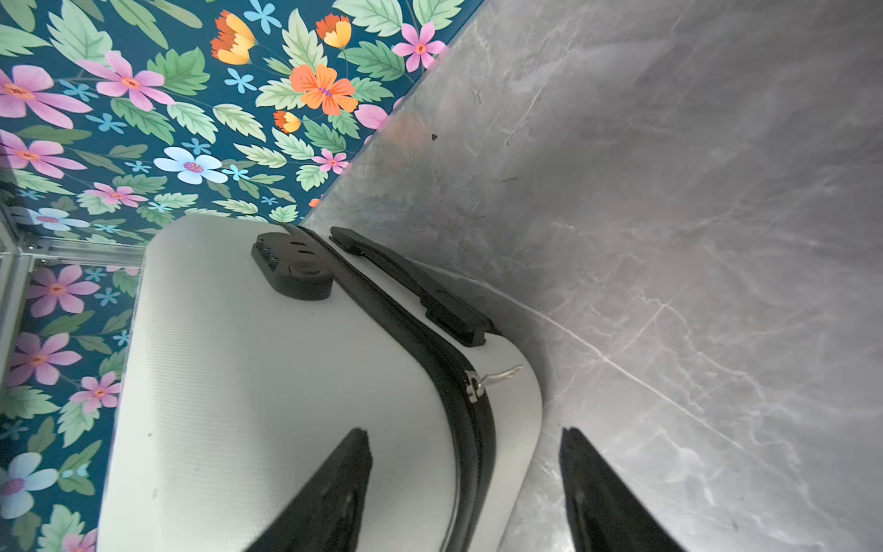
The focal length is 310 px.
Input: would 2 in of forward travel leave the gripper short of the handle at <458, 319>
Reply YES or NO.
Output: YES
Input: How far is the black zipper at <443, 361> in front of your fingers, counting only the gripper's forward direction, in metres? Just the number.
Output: 0.06
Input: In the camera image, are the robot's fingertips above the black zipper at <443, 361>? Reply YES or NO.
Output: NO
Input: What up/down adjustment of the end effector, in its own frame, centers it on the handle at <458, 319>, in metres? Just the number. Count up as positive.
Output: -0.02
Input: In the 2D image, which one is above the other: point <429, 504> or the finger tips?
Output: the finger tips
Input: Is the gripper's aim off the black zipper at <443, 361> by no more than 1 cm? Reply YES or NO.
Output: NO
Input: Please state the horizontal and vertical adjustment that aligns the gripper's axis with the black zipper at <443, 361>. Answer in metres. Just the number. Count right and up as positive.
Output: (-0.01, -0.02)
